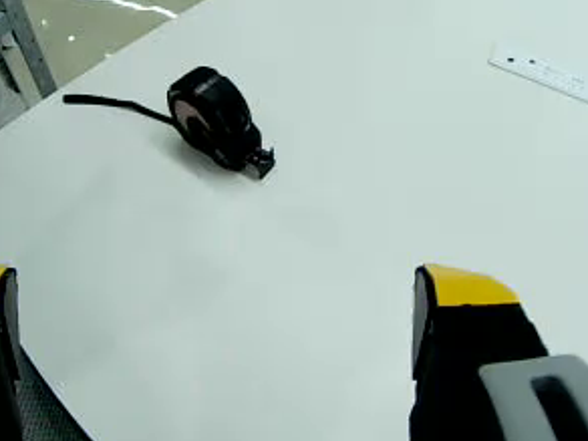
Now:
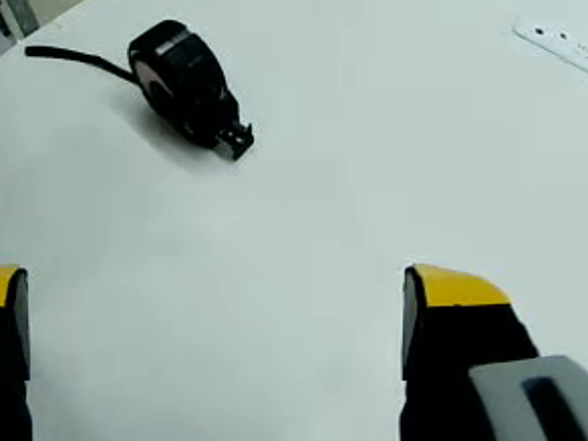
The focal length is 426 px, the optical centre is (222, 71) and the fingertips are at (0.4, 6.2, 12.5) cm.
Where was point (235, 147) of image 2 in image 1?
[260, 168]
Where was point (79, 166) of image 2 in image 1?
[125, 193]
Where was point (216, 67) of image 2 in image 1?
[243, 102]
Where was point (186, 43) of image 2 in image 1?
[219, 84]
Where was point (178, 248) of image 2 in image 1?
[208, 266]
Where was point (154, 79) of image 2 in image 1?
[192, 115]
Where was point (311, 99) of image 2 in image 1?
[321, 130]
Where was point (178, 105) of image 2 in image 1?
[212, 136]
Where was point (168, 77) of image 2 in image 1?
[206, 112]
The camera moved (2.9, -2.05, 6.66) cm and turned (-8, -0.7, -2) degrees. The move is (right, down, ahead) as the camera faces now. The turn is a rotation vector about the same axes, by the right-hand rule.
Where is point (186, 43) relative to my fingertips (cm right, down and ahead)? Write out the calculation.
Same point in image 1: (219, 84)
Lens distortion: small
Corrected for the turn = (219, 84) rotated by (8, 0.7, 2) degrees = (225, 24)
Shift in x = 225 − 186 = 39 px
Pixels from centre = 225 − 222 = 3 px
Depth = (focal length × move right − pixels from centre × move ahead) ÷ shift = (426 × 2.9 − 3 × 6.66) ÷ 39 = (1235.4 − 19.98) ÷ 39 = 1215.42 ÷ 39 = 31.2 cm
Right of the camera = (x − centre x) × depth ÷ focal length = (186 − 222) × 31.2 ÷ 426 = -2.6 cm
Down from the camera = (y − centre y) × depth ÷ focal length = (43 − 71) × 31.2 ÷ 426 = -2.1 cm
From the fingertips = (right, down, depth) − fingertips = (-2.6, -2.1, 31.2) − (0.4, 6.2, 12.5) = (-3.0, -8.3, 18.7) cm
If I closed now, would that point be between the fingertips? no
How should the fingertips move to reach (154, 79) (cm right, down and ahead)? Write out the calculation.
Same point in image 1: (192, 115)
Lens distortion: small
Corrected for the turn = (192, 115) rotated by (8, 0.7, 2) degrees = (197, 54)
Shift in x = 197 − 154 = 43 px
Pixels from centre = 197 − 222 = -25 px
Depth = (focal length × move right − pixels from centre × move ahead) ÷ shift = (426 × 2.9 − (-25) × 6.66) ÷ 43 = (1235.4 − (-166.5)) ÷ 43 = 1401.9 ÷ 43 = 32.6 cm
Right of the camera = (x − centre x) × depth ÷ focal length = (154 − 222) × 32.6 ÷ 426 = -5.2 cm
Down from the camera = (y − centre y) × depth ÷ focal length = (79 − 71) × 32.6 ÷ 426 = 0.6 cm
From the fingertips = (right, down, depth) − fingertips = (-5.2, 0.6, 32.6) − (0.4, 6.2, 12.5) = (-5.6, -5.6, 20.1) cm
If I closed now, would that point be between the fingertips? no
